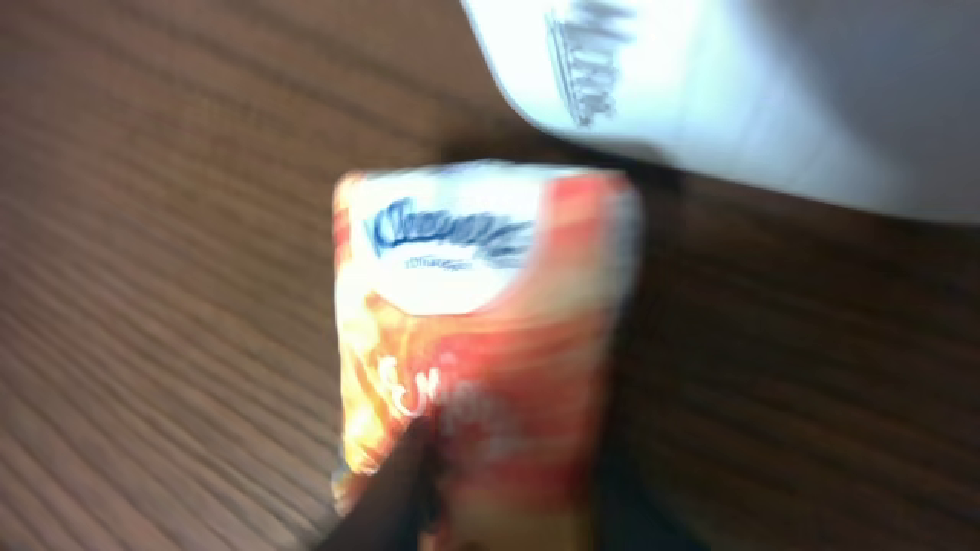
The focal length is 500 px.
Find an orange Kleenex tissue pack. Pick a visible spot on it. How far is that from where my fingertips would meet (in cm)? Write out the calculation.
Where the fingertips would meet: at (484, 456), depth ~ 9.5 cm
Orange Kleenex tissue pack: at (484, 259), depth ~ 7.7 cm
Ahead = object depth - fingertip depth = 7.7 - 9.5 = -1.8 cm
Right of the fingertips ~ 0.0 cm
Down from the fingertips ~ -3.7 cm
Total distance = sqrt(ahead**2 + right**2 + down**2) = sqrt((-1.8)**2 + 0.0**2 + (-3.7)**2) = 4.1 cm
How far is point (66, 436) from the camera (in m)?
0.16
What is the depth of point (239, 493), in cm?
13.2
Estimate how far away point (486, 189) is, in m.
0.08
